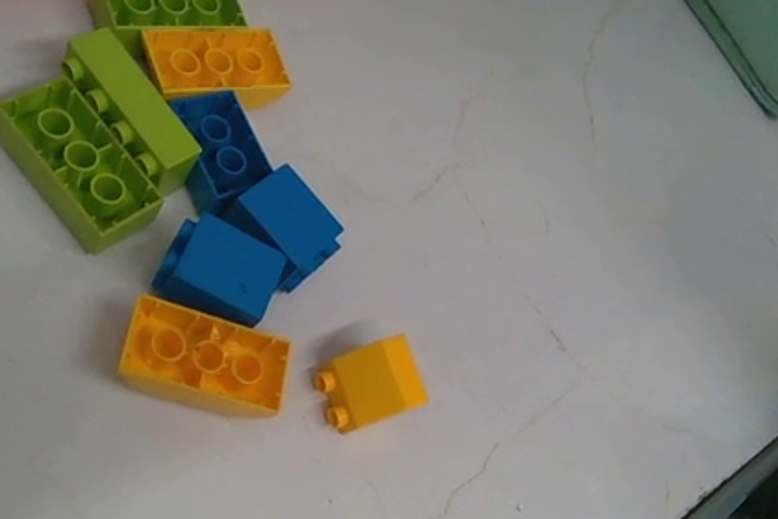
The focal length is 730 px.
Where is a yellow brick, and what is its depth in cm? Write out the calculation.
Pixel: (371, 382)
Edge pixels: (328, 399), (415, 367)
Size in pixels = √((415 − 328)² + (399 − 367)²) = 93 px
Actual size ≈ 4.0 cm
Depth = focal length × actual size / size in pixels = 730 × 4.0 / 93 = 31.4 cm
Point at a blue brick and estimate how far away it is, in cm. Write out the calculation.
Pixel: (219, 271)
Edge pixels: (169, 247), (270, 298)
Size in pixels = √((270 − 169)² + (298 − 247)²) = 113 px
Actual size ≈ 4.4 cm
Depth = focal length × actual size / size in pixels = 730 × 4.4 / 113 = 28.4 cm
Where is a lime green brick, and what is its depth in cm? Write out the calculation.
Pixel: (54, 134)
Edge pixels: (21, 95), (132, 232)
Size in pixels = √((132 − 21)² + (232 − 95)²) = 176 px
Actual size ≈ 6.6 cm
Depth = focal length × actual size / size in pixels = 730 × 6.6 / 176 = 27.4 cm
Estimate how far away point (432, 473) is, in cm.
33.6
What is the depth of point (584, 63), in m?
0.488
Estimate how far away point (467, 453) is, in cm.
34.8
